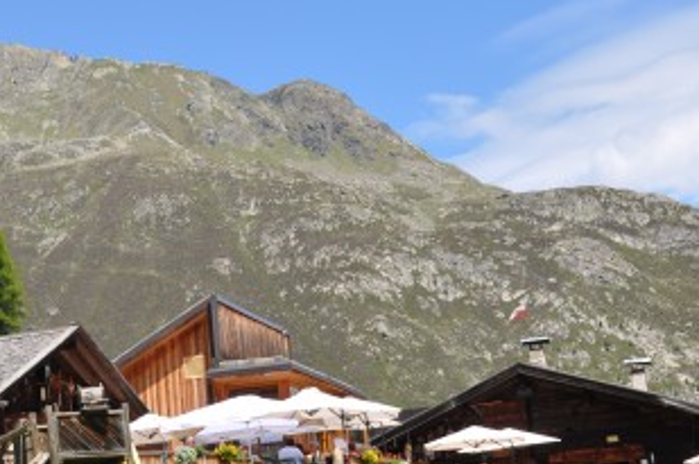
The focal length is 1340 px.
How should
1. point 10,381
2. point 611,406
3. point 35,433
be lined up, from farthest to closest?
1. point 611,406
2. point 10,381
3. point 35,433

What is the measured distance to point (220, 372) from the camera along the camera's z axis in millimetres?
53955

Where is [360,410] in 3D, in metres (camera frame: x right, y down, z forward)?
(0.33, 5.18, 38.62)

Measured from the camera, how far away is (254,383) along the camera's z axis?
5368 cm

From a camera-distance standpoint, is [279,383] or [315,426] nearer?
[315,426]

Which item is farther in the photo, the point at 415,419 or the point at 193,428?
the point at 415,419

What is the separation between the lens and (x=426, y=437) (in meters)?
47.8

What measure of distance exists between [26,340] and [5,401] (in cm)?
472

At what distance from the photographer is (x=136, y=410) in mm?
46032

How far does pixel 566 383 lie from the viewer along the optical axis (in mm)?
45121

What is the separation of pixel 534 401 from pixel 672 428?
4728 millimetres

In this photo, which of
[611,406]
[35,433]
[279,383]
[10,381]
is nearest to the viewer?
[35,433]

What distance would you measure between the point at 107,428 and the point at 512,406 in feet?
61.9

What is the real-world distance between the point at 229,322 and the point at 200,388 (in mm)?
3057

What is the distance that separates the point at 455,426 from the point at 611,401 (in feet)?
18.0

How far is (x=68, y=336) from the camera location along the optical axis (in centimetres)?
4095

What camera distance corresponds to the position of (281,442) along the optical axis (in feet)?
146

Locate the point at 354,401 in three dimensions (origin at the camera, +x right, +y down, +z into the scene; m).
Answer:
(0.14, 5.10, 40.08)

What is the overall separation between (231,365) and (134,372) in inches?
167

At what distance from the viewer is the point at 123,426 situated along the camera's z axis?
28.1 meters

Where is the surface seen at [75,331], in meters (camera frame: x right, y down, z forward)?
(-8.64, 3.14, 41.68)

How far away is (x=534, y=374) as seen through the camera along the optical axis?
45819 millimetres

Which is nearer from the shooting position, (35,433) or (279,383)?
(35,433)
